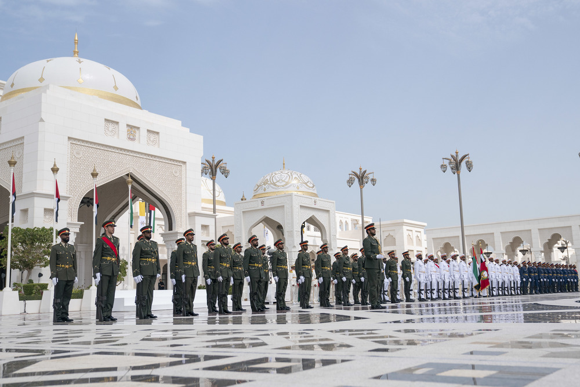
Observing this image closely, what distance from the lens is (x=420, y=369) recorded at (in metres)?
2.86

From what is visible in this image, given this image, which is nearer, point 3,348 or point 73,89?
point 3,348

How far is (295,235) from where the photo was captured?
24984mm

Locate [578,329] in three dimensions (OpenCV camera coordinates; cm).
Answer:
(247, 116, 470)

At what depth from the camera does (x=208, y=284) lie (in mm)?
11336

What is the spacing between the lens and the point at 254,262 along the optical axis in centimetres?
1119

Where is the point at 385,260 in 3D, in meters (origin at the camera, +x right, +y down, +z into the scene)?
(2.42, 1.68, 13.80)

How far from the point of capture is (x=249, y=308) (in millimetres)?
13820

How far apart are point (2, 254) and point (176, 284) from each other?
9.10m

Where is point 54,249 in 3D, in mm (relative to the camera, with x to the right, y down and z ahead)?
(-4081, 966, 9508)

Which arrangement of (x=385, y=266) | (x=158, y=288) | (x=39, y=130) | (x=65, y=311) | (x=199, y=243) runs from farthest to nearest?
1. (x=158, y=288)
2. (x=199, y=243)
3. (x=39, y=130)
4. (x=385, y=266)
5. (x=65, y=311)

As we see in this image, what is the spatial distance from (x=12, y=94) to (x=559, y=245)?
47485 millimetres

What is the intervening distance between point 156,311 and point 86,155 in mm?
8007

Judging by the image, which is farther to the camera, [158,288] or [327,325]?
[158,288]

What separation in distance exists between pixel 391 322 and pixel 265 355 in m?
3.08

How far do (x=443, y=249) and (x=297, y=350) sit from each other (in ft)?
138

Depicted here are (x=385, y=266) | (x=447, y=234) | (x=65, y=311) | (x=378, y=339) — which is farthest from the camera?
(x=447, y=234)

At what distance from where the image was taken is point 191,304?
1080 centimetres

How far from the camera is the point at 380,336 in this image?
4730mm

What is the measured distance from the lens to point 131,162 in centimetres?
2112

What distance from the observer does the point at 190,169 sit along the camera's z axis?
23203 mm

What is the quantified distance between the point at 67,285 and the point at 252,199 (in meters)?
17.9

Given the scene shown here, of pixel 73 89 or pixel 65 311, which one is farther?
pixel 73 89
